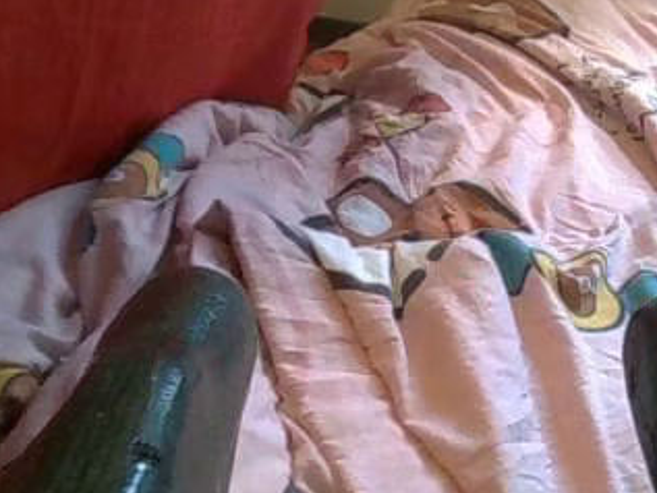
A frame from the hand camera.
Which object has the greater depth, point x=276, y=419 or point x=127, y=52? Point x=127, y=52.
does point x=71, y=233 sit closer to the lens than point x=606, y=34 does Yes.
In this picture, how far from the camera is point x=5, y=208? Around 0.498m.
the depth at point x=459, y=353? Around 0.432m.
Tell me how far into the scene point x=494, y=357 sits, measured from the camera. Around 0.438m.
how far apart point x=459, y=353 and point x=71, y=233 Around 0.237m.
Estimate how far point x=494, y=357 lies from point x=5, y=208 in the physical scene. Around 0.294m.
